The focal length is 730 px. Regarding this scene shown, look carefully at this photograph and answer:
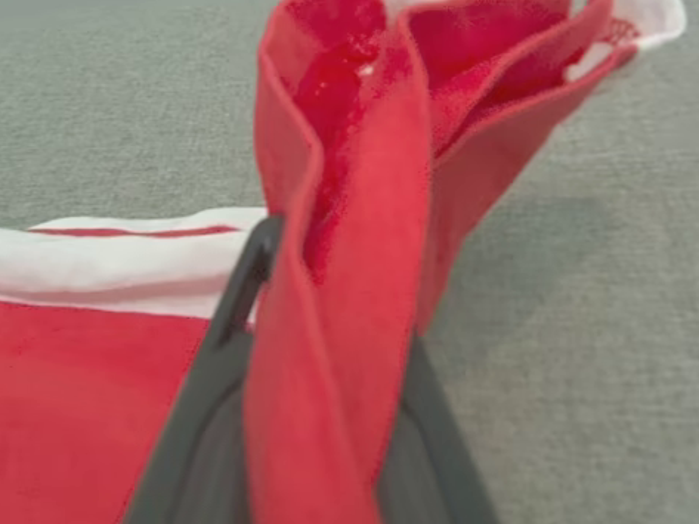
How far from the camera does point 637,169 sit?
0.20 meters

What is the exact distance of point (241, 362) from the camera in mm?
80

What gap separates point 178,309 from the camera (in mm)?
174

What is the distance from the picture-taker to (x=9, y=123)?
0.841 feet

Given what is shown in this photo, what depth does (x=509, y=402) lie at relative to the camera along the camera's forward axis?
0.16 meters

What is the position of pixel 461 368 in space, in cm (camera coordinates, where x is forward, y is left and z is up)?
(16.9, -2.6, -2.4)

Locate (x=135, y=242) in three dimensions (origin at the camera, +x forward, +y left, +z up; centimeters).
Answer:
(18.1, 5.4, 0.5)

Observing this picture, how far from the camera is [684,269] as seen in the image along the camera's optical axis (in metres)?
0.18

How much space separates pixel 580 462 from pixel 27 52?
265mm

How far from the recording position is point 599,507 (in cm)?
14.8

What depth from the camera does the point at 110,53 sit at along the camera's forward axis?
0.920 ft

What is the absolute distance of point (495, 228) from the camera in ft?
0.63

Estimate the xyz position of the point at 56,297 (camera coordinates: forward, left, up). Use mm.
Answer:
(178, 73, -9)

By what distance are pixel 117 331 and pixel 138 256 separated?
19 millimetres
